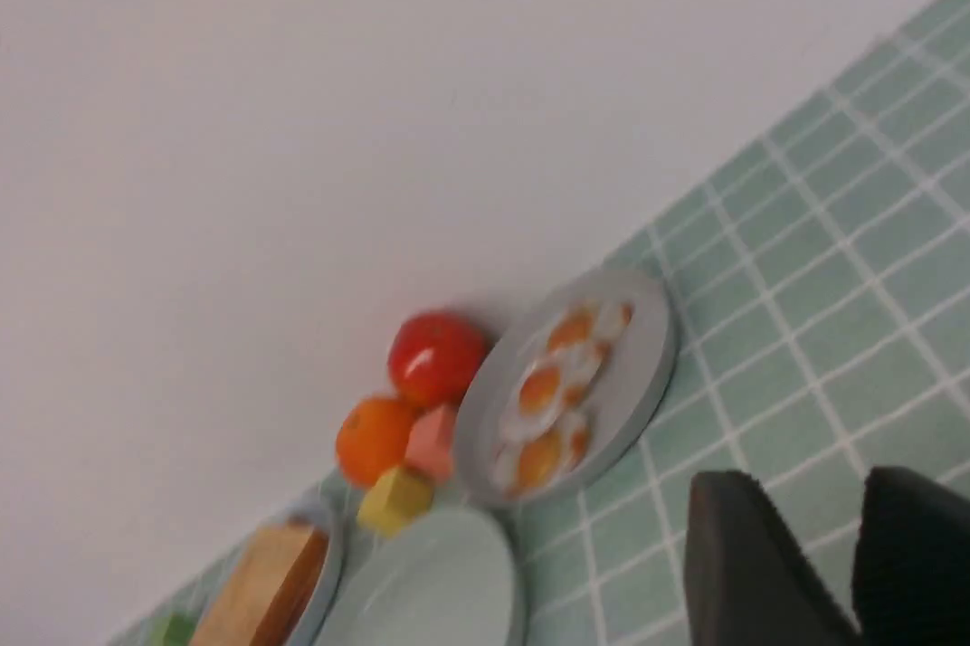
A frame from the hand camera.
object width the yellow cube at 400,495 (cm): 4.9
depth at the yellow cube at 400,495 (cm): 59.0
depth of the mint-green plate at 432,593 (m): 0.528
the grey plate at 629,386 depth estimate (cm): 50.1
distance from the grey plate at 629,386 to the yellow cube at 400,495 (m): 0.192
